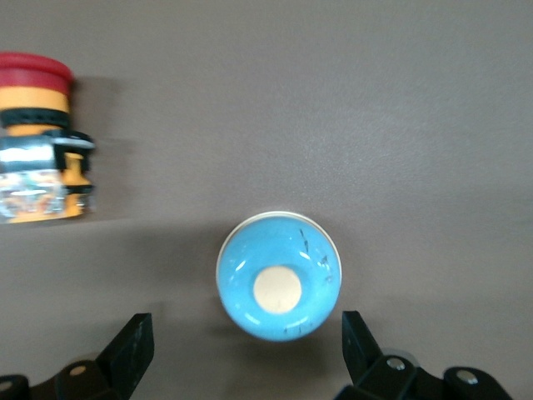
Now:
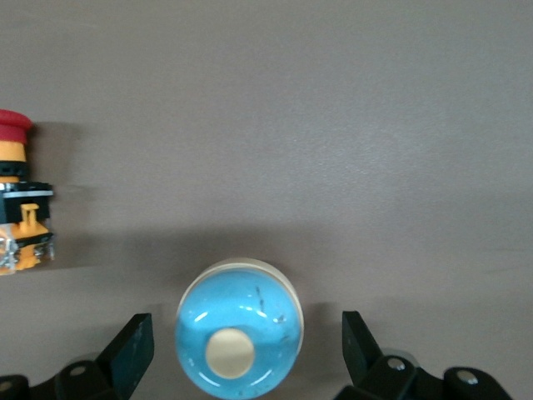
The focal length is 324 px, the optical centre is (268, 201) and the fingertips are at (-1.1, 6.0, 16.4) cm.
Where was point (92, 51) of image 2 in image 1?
[129, 6]
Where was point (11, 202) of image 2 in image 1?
[58, 149]
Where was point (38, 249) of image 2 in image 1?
[81, 199]
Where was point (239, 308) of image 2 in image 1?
[284, 248]
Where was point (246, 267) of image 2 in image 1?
[286, 214]
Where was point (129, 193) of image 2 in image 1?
[165, 147]
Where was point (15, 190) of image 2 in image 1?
[63, 136]
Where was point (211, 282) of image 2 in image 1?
[250, 230]
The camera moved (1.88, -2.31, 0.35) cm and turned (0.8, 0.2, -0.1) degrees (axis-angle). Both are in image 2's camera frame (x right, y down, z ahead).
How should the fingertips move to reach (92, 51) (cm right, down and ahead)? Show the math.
In image 1: (129, 6)
Lens distortion: small
Corrected for the turn = (129, 6) rotated by (-0.8, -0.2, 0.1) degrees = (129, 12)
Shift in y = 12 - 51 = -39 px
Pixels from centre = 12 - 201 = -189 px
Depth = (focal length · move down - pixels from centre · move ahead) / shift = (324 · (-2.31) - (-189) · 0.35) / (-39) = (-748.44 - (-66.15)) / (-39) = -682.29 / (-39) = 17.5 cm
Right of the camera = (x - centre x) · depth / focal length = (92 - 268) · 17.5 / 324 = -9.5 cm
Down from the camera = (y - centre y) · depth / focal length = (51 - 201) · 17.5 / 324 = -8.1 cm
Offset = (right, down, depth) - fingertips = (-9.5, -8.1, 17.5) - (-1.1, 6.0, 16.4) = (-8.4, -14.1, 1.1) cm
If I closed now, would that point be between the fingertips? no
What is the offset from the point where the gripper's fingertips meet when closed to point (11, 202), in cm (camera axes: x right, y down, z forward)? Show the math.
In image 1: (58, 149)
Lens distortion: small
Corrected for the turn = (58, 149) rotated by (-0.8, -0.2, 0.1) degrees = (57, 153)
Shift in y = 153 - 202 = -49 px
Pixels from centre = 153 - 201 = -48 px
Depth = (focal length · move down - pixels from centre · move ahead) / shift = (324 · (-2.31) - (-48) · 0.35) / (-49) = (-748.44 - (-16.8)) / (-49) = -731.64 / (-49) = 14.9 cm
Right of the camera ≈ -12.0 cm
Down from the camera ≈ 0.1 cm
Offset = (right, down, depth) - fingertips = (-12.0, 0.1, 14.9) - (-1.1, 6.0, 16.4) = (-10.9, -5.9, -1.5) cm
If I closed now, would that point be between the fingertips? no
